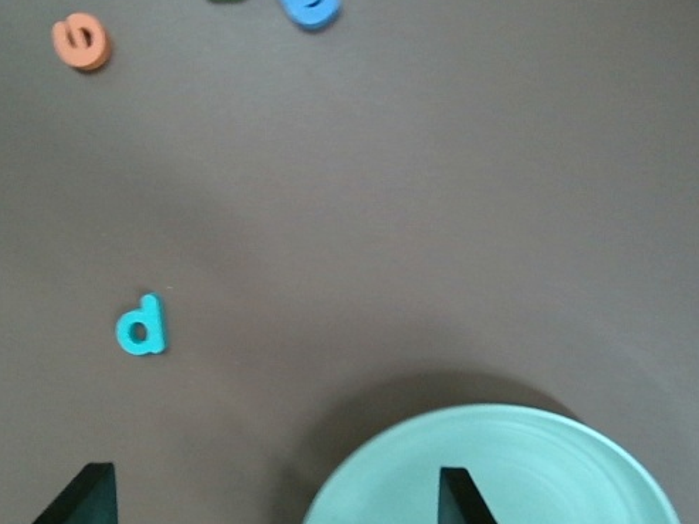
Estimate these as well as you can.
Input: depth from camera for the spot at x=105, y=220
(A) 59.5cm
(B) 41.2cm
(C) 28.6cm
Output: C
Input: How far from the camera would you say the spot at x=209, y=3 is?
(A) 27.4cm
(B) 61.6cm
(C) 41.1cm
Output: A
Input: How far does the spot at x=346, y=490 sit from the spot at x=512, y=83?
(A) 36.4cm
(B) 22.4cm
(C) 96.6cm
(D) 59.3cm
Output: B
